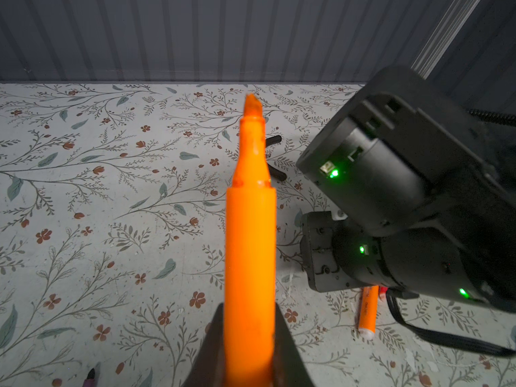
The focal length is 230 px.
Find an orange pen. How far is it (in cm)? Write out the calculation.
Pixel: (251, 197)
Opposite edges: (226, 241), (275, 241)
Size in pixels = 275 - 226 = 49 px
Actual size ≈ 1.5 cm
Distance = focal length · actual size / size in pixels = 230 · 1.5 / 49 = 7.0 cm
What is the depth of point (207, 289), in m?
0.26
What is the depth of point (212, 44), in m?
0.52
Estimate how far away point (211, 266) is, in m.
0.28
